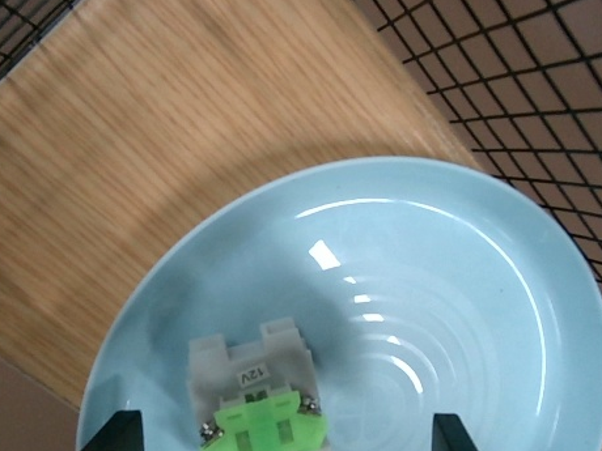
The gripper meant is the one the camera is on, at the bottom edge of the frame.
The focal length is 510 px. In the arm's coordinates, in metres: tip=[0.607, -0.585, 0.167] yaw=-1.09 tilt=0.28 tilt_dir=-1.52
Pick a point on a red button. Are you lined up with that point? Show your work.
Red button: pixel (261, 443)
Going straight down, the gripper lands at: (287, 442)
Error right in the picture ≈ -0.010 m
Error up in the picture ≈ 0.011 m
Picture right, in the arm's axes = (cos(yaw), sin(yaw)) = (cos(-1.09), sin(-1.09)) = (0.462, -0.887)
Picture up, in the arm's axes = (-sin(yaw), cos(yaw)) = (0.887, 0.462)
Move = error right × picture right + error up × picture up = -0.010 × (0.462, -0.887) + 0.011 × (0.887, 0.462) = (0.005, 0.014) m
New position = tip + move = (0.607, -0.585) + (0.005, 0.014) = (0.612, -0.571) m
Distance to move = √(0.005² + 0.014²) = 0.015 m
Lined up (within 0.02 m)? 0.015 < 0.02, so yes
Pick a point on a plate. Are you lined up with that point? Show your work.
Plate: pixel (487, 323)
Going straight down, the gripper lands at: (287, 442)
Error right in the picture ≈ 0.077 m
Error up in the picture ≈ 0.030 m
Picture right, in the arm's axes = (cos(yaw), sin(yaw)) = (cos(-1.09), sin(-1.09)) = (0.462, -0.887)
Picture up, in the arm's axes = (-sin(yaw), cos(yaw)) = (0.887, 0.462)
Move = error right × picture right + error up × picture up = 0.077 × (0.462, -0.887) + 0.030 × (0.887, 0.462) = (0.062, -0.054) m
New position = tip + move = (0.607, -0.585) + (0.062, -0.054) = (0.669, -0.639) m
Distance to move = √(0.062² + (-0.054)²) = 0.082 m
Lined up (within 0.02 m)? 0.082 ≥ 0.02, so no
